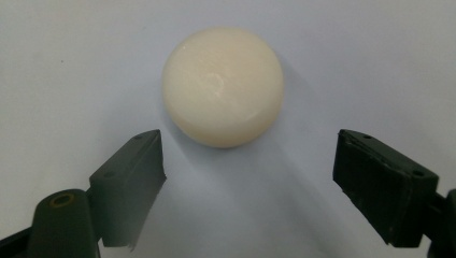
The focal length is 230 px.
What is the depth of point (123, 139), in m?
0.152
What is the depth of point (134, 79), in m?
0.164
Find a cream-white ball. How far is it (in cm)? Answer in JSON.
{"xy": [224, 85], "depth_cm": 11.9}
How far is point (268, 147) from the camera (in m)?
0.146
